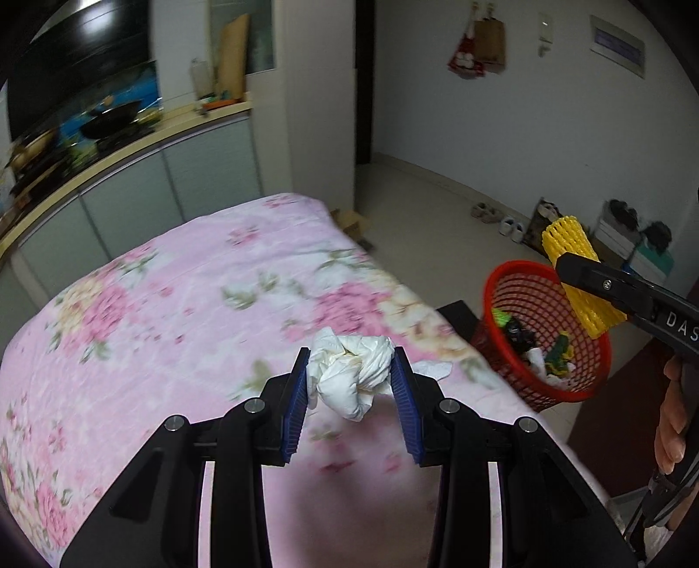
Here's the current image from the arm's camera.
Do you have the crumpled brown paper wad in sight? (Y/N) N
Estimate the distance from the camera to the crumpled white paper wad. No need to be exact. 10 cm
